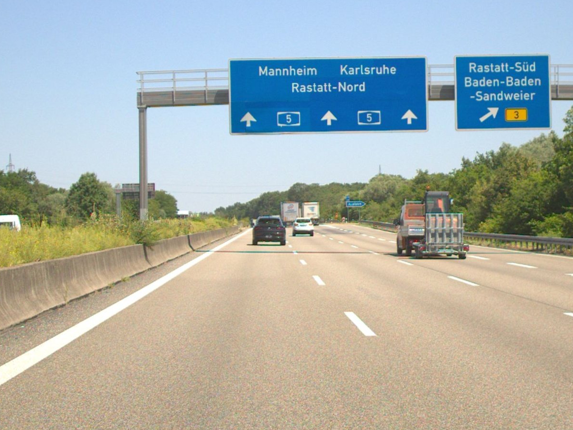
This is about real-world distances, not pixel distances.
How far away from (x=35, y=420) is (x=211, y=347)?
717 centimetres

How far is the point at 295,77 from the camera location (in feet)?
251

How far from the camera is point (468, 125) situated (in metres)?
76.1

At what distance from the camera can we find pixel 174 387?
15.1 m

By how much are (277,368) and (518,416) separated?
449 cm

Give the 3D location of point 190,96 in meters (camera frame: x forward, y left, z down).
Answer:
(76.93, 4.49, -5.49)

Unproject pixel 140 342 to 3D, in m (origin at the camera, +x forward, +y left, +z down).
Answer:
(20.17, 1.79, 1.55)

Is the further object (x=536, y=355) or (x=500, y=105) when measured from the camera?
(x=500, y=105)

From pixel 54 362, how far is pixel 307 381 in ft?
10.6

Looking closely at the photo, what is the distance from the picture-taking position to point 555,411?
13.5 metres

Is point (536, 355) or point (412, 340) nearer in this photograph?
point (536, 355)

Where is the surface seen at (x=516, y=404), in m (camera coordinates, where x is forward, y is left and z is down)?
(13.85, -1.95, 1.59)

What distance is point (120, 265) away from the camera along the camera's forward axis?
37.6m

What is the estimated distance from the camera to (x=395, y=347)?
19879 millimetres

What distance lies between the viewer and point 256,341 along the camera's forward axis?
20.6m

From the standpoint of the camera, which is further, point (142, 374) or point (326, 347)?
point (326, 347)

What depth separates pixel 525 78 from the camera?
76638 mm

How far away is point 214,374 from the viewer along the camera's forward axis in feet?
53.6

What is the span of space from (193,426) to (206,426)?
3.7 inches

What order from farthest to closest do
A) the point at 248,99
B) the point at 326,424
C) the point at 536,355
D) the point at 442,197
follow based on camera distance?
the point at 248,99 > the point at 442,197 > the point at 536,355 > the point at 326,424

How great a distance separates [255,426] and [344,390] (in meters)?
2.62

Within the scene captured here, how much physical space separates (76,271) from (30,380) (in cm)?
1445

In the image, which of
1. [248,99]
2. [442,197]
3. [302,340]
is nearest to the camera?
[302,340]
